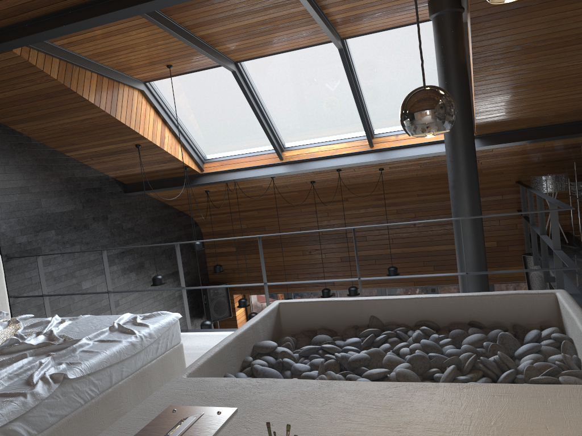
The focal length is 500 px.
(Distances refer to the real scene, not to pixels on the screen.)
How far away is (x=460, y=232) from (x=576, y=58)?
194cm

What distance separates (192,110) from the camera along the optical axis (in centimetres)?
692

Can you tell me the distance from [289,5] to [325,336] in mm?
3115

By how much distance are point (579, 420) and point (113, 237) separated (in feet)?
23.5

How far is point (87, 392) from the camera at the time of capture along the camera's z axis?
2519mm

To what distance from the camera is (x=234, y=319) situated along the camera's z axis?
33.7 ft

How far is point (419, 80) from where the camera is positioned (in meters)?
6.04

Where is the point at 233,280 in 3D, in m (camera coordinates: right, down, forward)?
(-1.16, 1.28, 10.17)

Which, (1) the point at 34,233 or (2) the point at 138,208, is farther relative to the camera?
(2) the point at 138,208

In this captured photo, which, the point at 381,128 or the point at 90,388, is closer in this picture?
the point at 90,388

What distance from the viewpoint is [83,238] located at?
23.4ft

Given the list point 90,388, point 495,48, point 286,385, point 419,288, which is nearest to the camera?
point 286,385

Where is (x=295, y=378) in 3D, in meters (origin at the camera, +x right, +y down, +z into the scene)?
(0.02, 0.82, 2.57)

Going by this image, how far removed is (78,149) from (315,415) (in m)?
6.04

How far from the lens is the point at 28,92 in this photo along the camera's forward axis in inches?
211

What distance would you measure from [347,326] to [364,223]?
5931 mm

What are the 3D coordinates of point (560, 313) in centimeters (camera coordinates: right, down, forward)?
(151, 54, 284)

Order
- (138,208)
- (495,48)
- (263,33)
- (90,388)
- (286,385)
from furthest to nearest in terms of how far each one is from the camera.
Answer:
1. (138,208)
2. (263,33)
3. (495,48)
4. (90,388)
5. (286,385)

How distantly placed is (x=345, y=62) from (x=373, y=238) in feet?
13.6

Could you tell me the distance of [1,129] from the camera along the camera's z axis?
19.8 ft

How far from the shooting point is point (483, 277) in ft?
16.1

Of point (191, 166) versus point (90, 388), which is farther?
point (191, 166)

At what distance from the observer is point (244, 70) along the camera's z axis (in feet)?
20.2
